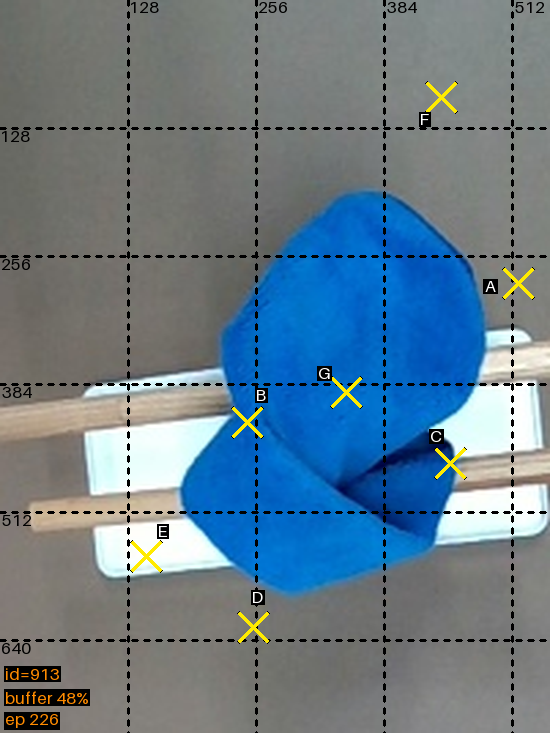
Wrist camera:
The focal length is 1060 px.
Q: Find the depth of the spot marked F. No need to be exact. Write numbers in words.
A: Five hundred ninety-four millimetres.
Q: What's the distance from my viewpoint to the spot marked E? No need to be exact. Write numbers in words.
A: Five hundred seventy-four millimetres.
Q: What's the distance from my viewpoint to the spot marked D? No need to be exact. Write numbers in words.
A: Five hundred sixty-four millimetres.
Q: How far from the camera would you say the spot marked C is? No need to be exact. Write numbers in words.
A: Four hundred forty-five millimetres.
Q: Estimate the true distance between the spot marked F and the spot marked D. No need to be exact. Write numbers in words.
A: Two hundred ninety-six millimetres.
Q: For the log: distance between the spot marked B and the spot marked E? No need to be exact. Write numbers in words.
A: Two hundred thirty-three millimetres.
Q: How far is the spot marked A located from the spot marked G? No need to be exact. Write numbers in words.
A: Two hundred six millimetres.
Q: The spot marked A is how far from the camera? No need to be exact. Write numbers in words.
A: Five hundred seventy-four millimetres.
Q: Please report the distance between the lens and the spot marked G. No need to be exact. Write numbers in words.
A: Four hundred one millimetres.
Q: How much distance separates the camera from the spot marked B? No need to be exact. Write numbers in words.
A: Three hundred sixty-six millimetres.
